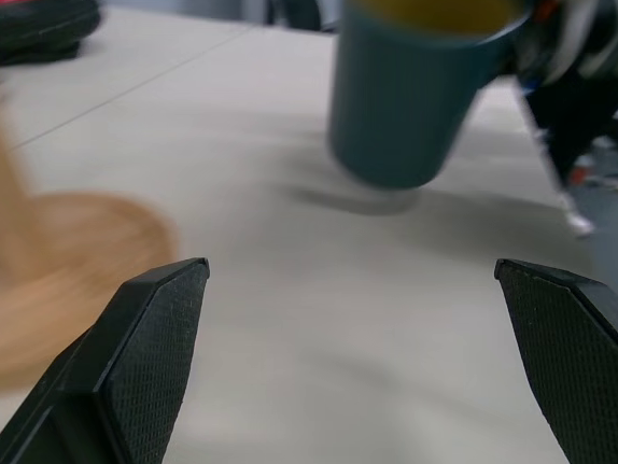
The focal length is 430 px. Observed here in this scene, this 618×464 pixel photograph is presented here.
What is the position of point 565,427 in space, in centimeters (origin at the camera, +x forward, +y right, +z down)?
(7.2, 4.5, 3.4)

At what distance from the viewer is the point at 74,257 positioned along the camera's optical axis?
8.05 inches

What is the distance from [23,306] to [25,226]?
0.128 feet

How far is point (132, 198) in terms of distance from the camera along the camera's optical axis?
0.265 m

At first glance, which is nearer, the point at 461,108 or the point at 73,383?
the point at 73,383

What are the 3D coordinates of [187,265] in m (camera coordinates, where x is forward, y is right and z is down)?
(0.092, -0.026, 0.007)

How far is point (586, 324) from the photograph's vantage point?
0.221 feet

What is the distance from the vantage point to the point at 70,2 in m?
0.472

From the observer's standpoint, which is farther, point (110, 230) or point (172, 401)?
point (110, 230)

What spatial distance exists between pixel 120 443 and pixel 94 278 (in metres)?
0.155

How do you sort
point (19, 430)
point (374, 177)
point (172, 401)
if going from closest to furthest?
point (19, 430) → point (172, 401) → point (374, 177)

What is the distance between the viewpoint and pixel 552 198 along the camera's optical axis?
30.1cm

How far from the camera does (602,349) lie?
0.208ft

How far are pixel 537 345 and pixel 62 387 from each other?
0.271ft

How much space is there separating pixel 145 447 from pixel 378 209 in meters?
0.222

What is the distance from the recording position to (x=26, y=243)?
0.659ft

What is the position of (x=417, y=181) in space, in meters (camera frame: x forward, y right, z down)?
(0.260, 0.066, -0.031)

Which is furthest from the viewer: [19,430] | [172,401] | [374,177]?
[374,177]

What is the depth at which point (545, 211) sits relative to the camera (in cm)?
28.7

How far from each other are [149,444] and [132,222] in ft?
0.592

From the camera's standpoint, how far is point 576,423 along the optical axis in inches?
2.70

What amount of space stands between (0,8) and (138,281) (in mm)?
498

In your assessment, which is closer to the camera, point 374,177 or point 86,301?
point 86,301
